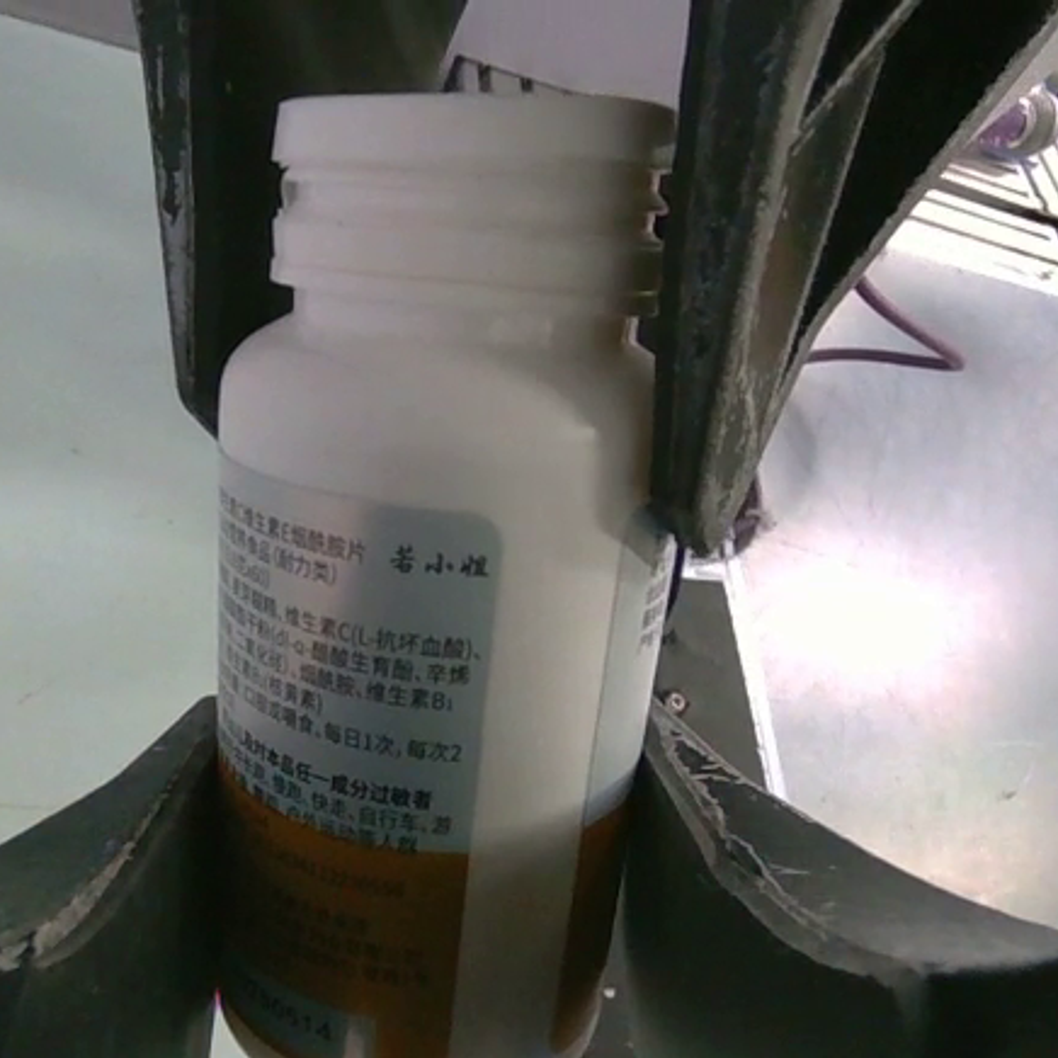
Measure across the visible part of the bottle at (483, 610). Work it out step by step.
Physical size ≈ 4.5 cm
Opposite edges: (222, 610), (663, 610)
Size in the image = 663 - 222 = 441 px
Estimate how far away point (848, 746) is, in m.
0.486
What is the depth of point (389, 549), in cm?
9.3
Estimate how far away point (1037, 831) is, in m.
0.502
